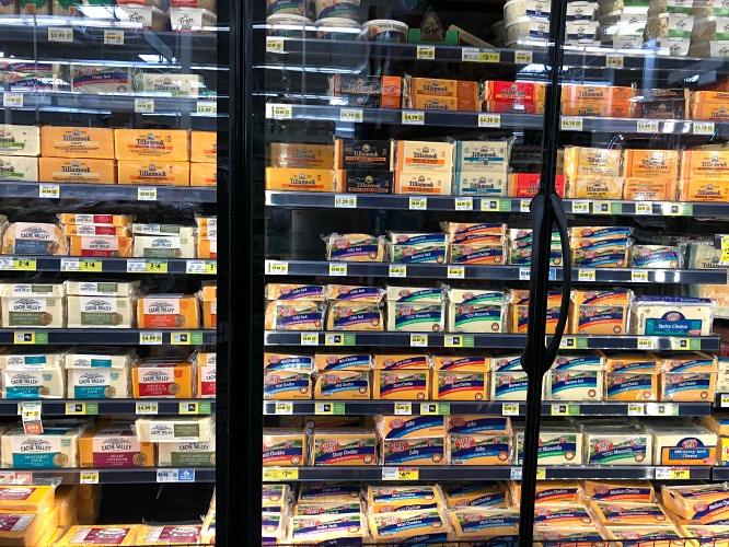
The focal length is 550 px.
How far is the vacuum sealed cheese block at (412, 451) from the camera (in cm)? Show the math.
Edges: (380, 453), (445, 451)
Real span ≈ 23.5 cm
Apparent span = √((445 − 380)² + (453 − 451)²) = 65 px
Distance from the camera = focal length × real span ÷ apparent span = 550 × 23.5 ÷ 65 = 198.8 cm
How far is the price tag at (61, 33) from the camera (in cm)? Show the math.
Edges: (47, 34), (73, 35)
Real span ≈ 7.8 cm
Apparent span = √((73 − 47)² + (35 − 34)²) = 26 px
Distance from the camera = focal length × real span ÷ apparent span = 550 × 7.8 ÷ 26 = 165.0 cm
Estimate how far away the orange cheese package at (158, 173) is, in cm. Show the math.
Edges: (117, 172), (189, 174)
Real span ≈ 24.2 cm
Apparent span = √((189 − 117)² + (174 − 172)²) = 72 px
Distance from the camera = focal length × real span ÷ apparent span = 550 × 24.2 ÷ 72 = 184.9 cm
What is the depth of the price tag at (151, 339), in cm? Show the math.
Edges: (139, 338), (162, 338)
Real span ≈ 7.5 cm
Apparent span = 162 − 139 = 23 px
Distance from the camera = focal length × real span ÷ apparent span = 550 × 7.5 ÷ 23 = 179.3 cm
